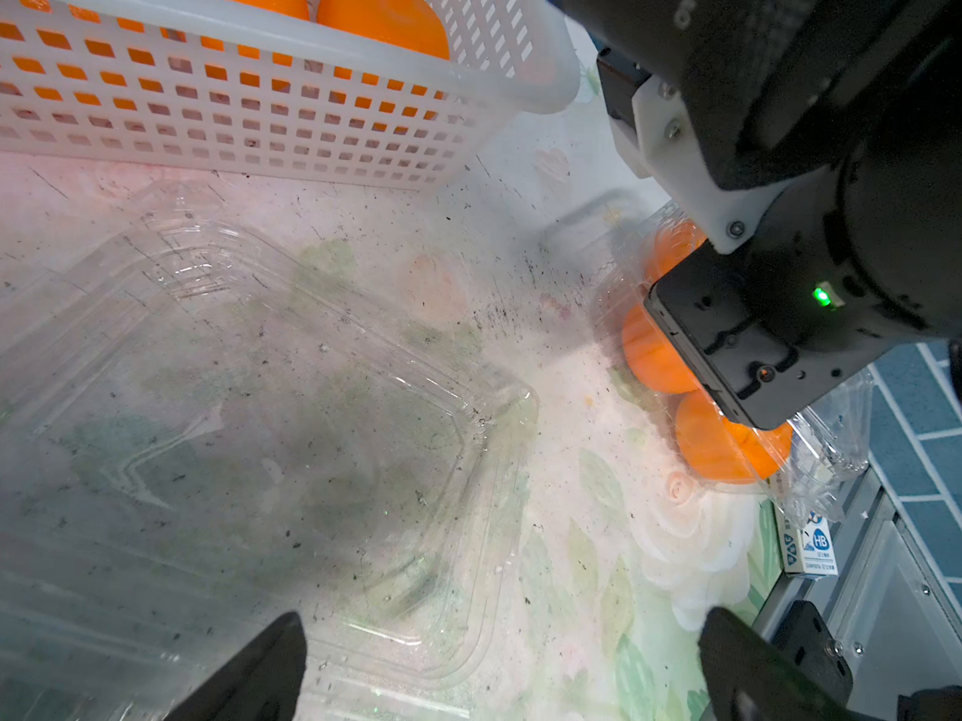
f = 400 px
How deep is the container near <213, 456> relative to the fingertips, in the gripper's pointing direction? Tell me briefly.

About 8.1 cm, forward only.

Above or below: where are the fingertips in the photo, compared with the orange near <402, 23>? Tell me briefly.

The fingertips appear below the orange near <402, 23> in the photo.

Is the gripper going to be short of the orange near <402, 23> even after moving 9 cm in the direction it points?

Yes

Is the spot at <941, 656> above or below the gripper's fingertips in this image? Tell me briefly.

The spot at <941, 656> appears below the gripper's fingertips in the image.

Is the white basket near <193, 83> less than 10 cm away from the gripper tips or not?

No

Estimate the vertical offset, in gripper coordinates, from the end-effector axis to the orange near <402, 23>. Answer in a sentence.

Shift 14.9 cm up.

